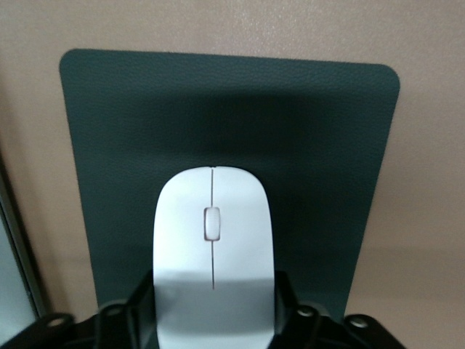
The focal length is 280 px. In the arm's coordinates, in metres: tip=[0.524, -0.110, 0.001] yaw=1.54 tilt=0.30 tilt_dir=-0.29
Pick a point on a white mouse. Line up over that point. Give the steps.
White mouse: pixel (212, 241)
Where the gripper would land: (217, 284)
Error right in the image ≈ 0.001 m
Error up in the image ≈ 0.039 m
Image right, in the arm's axes = (cos(yaw), sin(yaw)) = (cos(1.54), sin(1.54)) = (0.031, 1.000)
Image up, in the arm's axes = (-sin(yaw), cos(yaw)) = (-1.000, 0.031)
Move = error right × image right + error up × image up = 0.001 × (0.031, 1.000) + 0.039 × (-1.000, 0.031) = (-0.039, 0.002) m
New position = tip + move = (0.524, -0.110) + (-0.039, 0.002) = (0.485, -0.108) m
Distance to move = √((-0.039)² + 0.002²) = 0.039 m
Lined up to begin with (within 0.02 m)? 0.039 ≥ 0.02, so no
